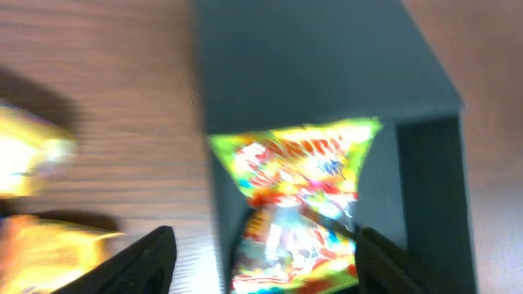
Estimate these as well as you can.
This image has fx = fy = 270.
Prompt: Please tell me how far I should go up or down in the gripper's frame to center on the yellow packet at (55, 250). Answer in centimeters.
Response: Shift 8.4 centimeters down.

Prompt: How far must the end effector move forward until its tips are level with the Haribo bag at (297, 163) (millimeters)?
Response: Looks like 132 millimeters.

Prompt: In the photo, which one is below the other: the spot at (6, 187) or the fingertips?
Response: The fingertips appear below the spot at (6, 187) in the photo.

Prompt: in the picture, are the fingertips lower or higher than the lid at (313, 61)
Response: The fingertips are lower in the picture.

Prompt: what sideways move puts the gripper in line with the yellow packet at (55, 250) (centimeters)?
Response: Maybe 15.6 centimeters to the left.

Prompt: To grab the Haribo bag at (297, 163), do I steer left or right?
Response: Right!

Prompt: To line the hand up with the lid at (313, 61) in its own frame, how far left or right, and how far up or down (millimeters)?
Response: It's 39 millimeters to the right and 42 millimeters up in the gripper's frame.

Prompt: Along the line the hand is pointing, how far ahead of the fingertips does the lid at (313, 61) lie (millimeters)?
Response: The lid at (313, 61) is 142 millimeters ahead.

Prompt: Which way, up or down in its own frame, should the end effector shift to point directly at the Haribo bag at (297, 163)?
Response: Shift down.

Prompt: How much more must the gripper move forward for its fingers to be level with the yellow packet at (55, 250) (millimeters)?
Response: That'd be 72 millimeters.

